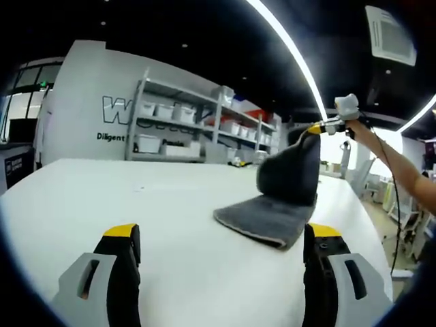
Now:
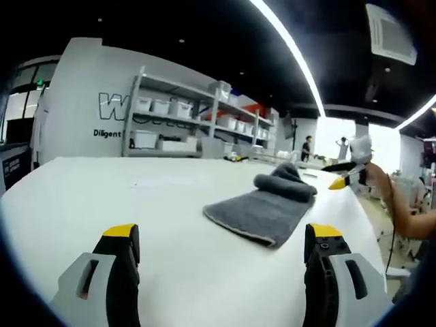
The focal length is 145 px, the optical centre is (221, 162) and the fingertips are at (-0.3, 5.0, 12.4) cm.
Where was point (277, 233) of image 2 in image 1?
[286, 235]
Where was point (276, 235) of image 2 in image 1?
[285, 237]
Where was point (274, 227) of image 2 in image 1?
[282, 230]
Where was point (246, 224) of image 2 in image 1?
[255, 227]
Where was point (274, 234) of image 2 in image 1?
[283, 237]
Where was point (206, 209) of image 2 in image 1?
[216, 213]
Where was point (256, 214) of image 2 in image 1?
[263, 218]
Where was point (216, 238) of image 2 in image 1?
[222, 240]
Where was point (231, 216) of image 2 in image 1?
[240, 219]
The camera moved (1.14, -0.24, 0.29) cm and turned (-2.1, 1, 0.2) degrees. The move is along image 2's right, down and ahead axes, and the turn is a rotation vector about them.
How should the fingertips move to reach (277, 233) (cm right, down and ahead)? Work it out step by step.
Same point in image 1: (286, 235)
Lens distortion: too large to triangulate
Depth ≈ 20.9 cm
Right of the camera ≈ 9.5 cm
Down from the camera ≈ 11.8 cm
From the fingertips = (right, down, depth) - fingertips = (9.5, 11.8, 20.9) - (-0.3, 5.0, 12.4) = (9.8, 6.8, 8.5) cm
If I closed now, would that point be between the fingertips? no
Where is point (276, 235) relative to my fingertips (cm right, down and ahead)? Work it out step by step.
Same point in image 1: (285, 237)
Lens distortion: too large to triangulate
Depth ≈ 20.1 cm
Right of the camera ≈ 9.0 cm
Down from the camera ≈ 11.7 cm
From the fingertips = (right, down, depth) - fingertips = (9.0, 11.7, 20.1) - (-0.3, 5.0, 12.4) = (9.3, 6.7, 7.7) cm
If I closed now, would that point be between the fingertips? no
